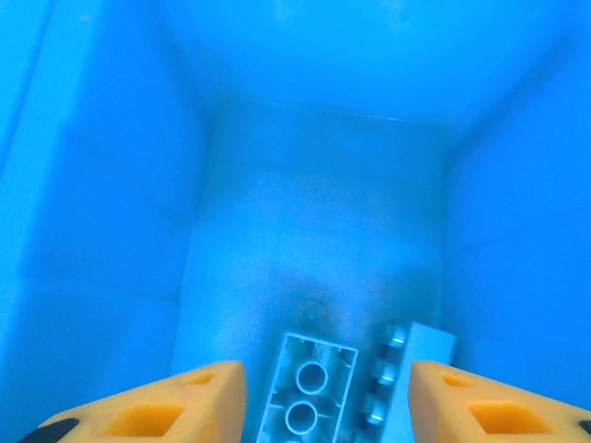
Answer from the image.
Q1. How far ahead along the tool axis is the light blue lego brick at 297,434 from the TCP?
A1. around 0.040m

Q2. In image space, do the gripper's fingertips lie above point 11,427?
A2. yes

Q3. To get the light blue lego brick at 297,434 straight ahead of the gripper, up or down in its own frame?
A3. down

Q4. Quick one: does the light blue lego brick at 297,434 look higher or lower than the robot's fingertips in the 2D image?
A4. lower

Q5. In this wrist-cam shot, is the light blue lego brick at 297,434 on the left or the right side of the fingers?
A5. left

